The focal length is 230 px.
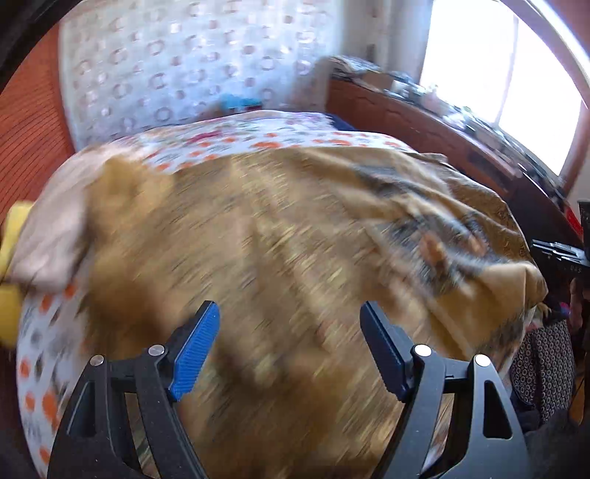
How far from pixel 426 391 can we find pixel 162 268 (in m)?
0.168

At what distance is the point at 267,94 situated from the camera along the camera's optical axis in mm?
1623

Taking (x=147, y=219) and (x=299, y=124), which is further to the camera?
(x=299, y=124)

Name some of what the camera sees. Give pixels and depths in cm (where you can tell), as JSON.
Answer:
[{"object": "bright window", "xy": [516, 74]}, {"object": "golden patterned cloth", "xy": [295, 240], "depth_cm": 19.1}]

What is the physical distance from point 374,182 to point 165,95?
185.7 centimetres

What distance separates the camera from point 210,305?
10.6 cm

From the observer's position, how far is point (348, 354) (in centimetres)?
12.3

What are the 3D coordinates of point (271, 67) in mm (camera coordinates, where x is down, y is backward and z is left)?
(-1500, -1460, 147)

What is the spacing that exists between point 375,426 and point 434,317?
0.314 feet

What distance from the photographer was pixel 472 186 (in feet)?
0.997

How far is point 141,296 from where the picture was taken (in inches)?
5.02

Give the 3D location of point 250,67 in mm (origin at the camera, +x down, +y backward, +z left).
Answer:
(-1473, -1416, 316)

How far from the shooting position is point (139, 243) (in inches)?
6.40

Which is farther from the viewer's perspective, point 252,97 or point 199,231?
point 252,97

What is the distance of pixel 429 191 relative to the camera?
26.6cm

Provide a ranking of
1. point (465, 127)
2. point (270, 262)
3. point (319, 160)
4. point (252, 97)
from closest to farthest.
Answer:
point (270, 262), point (319, 160), point (465, 127), point (252, 97)

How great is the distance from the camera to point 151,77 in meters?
1.122

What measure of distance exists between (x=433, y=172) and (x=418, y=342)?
0.329 m
